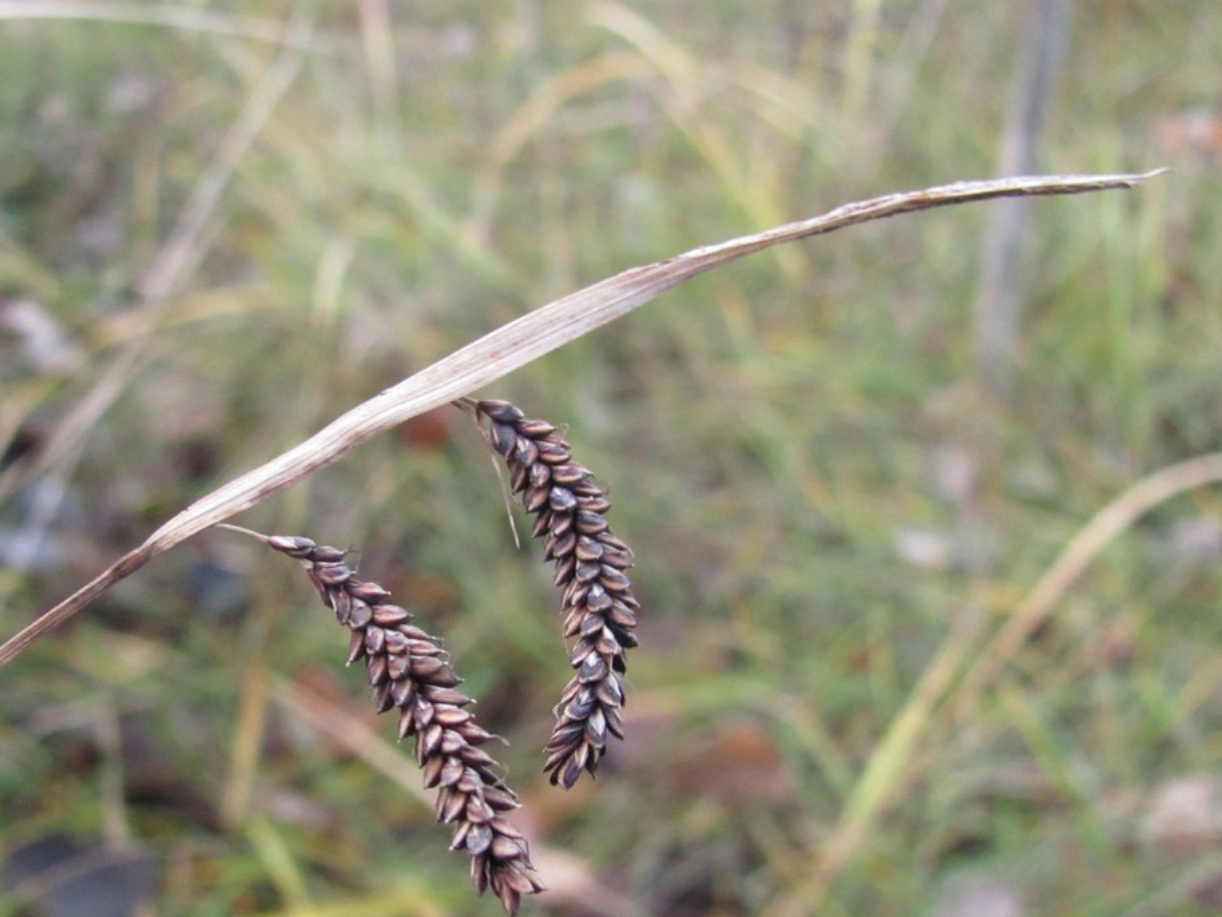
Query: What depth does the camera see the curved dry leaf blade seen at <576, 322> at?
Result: 140mm
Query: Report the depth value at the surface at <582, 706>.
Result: 126mm
